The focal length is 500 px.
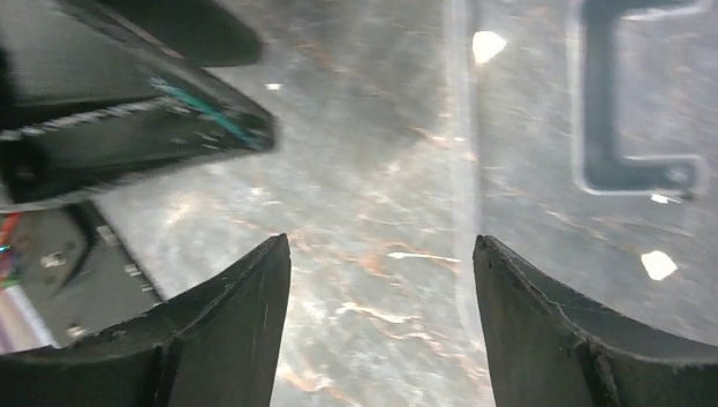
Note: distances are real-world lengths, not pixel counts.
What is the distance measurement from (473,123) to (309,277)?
0.400ft

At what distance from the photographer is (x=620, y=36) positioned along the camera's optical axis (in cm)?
18.5

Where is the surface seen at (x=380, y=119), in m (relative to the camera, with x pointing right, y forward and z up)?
(0.011, 0.239, 0.041)

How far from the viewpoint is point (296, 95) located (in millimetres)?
260

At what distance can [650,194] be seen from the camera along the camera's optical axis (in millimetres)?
189

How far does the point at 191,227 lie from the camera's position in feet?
1.022

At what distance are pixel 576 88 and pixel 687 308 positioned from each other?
0.319 ft

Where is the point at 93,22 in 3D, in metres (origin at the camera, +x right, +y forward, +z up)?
(-0.069, 0.132, 0.047)

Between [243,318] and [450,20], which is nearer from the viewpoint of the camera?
[243,318]

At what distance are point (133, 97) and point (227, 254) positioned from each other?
0.540 ft

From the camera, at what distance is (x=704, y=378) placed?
0.042 m

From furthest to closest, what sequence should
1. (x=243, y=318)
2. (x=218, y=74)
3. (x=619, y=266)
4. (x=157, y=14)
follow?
(x=218, y=74), (x=157, y=14), (x=619, y=266), (x=243, y=318)

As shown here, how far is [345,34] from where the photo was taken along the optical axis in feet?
0.792

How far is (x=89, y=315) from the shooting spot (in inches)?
14.47

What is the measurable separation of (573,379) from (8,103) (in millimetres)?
154

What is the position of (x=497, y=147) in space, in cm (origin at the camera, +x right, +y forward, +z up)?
(6.1, 21.5, 2.5)

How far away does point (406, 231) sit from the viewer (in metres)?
0.242

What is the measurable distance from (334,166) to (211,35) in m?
0.085

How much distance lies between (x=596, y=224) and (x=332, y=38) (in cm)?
15.0

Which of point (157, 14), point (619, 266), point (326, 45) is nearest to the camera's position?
point (619, 266)

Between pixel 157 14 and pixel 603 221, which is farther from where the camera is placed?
pixel 157 14

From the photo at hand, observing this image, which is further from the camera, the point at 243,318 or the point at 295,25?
the point at 295,25

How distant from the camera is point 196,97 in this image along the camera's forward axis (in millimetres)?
152
